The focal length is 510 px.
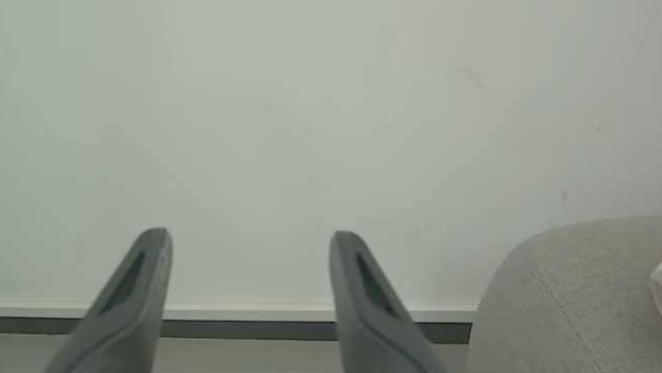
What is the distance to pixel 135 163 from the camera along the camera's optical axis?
0.75 metres

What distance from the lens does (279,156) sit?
2.420 feet

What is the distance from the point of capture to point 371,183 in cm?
74.6

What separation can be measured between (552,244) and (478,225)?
0.28 m

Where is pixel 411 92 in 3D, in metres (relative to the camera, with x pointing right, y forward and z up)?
(0.102, 0.695, 0.123)

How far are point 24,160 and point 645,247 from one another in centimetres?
82.1

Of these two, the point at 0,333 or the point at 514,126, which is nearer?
the point at 514,126

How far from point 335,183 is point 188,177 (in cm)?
22.5

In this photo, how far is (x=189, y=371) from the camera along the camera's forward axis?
0.80m

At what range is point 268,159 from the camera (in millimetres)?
740

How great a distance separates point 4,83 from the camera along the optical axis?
711 millimetres

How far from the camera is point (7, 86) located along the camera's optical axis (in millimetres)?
713

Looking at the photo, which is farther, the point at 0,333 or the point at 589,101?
the point at 0,333

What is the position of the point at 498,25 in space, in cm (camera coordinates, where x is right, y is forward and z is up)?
(20.1, 65.8, 19.7)

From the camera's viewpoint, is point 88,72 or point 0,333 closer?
point 88,72

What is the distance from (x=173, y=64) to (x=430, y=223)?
436 mm

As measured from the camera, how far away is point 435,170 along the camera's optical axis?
0.73 m

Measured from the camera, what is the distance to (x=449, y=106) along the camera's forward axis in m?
0.70

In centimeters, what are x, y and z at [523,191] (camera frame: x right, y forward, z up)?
(26.3, 74.0, -0.8)

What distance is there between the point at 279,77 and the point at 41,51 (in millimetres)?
355

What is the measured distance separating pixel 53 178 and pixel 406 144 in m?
0.56
